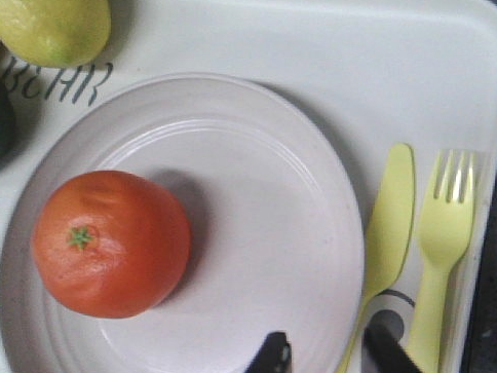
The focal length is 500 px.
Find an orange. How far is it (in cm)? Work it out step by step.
Pixel: (110, 243)
Edges: (111, 171), (111, 318)
Size in pixels = 318 - 171 = 147 px
True size ≈ 6.8 cm
Distance = focal length × true size / size in pixels = 500 × 6.8 / 147 = 23.1 cm
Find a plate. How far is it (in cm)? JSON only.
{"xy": [253, 270], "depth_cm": 26.5}
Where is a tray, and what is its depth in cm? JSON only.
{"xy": [429, 56], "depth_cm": 26.6}
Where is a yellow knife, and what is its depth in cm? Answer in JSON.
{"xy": [382, 251], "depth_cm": 24.9}
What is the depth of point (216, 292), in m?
0.267
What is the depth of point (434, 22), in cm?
26.8
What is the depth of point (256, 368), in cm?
9.5
